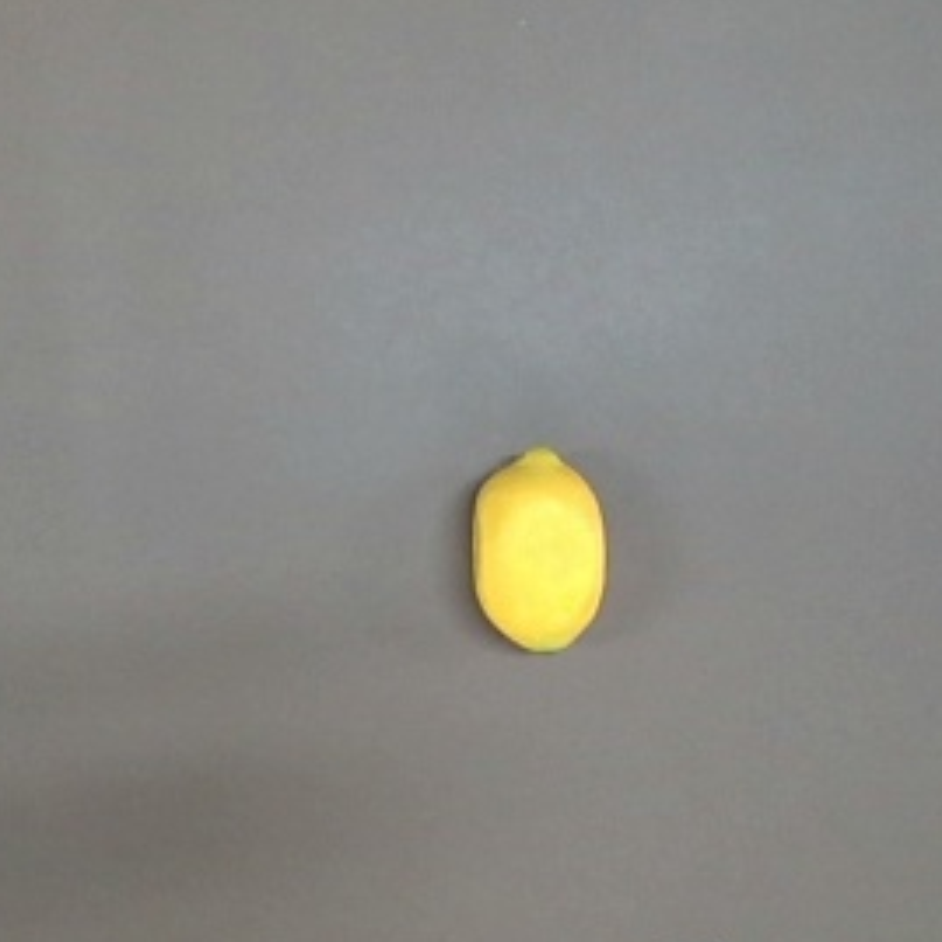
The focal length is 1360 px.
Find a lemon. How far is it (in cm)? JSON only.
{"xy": [544, 551], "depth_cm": 59.5}
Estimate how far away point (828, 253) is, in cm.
63.6
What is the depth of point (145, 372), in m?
0.642
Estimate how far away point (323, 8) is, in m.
0.632
